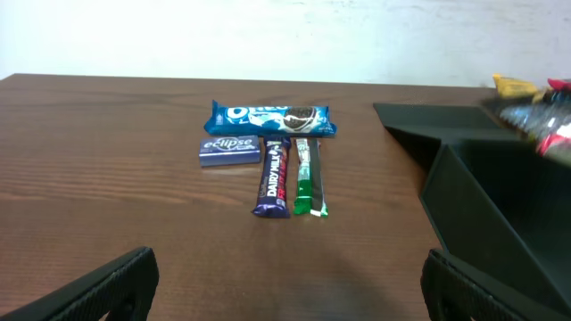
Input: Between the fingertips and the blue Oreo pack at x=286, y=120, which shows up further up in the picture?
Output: The blue Oreo pack at x=286, y=120.
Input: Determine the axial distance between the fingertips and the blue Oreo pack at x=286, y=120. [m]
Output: About 0.322 meters.
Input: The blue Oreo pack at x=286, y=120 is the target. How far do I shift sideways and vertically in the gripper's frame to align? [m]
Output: Left: 0.002 meters, down: 0.057 meters.
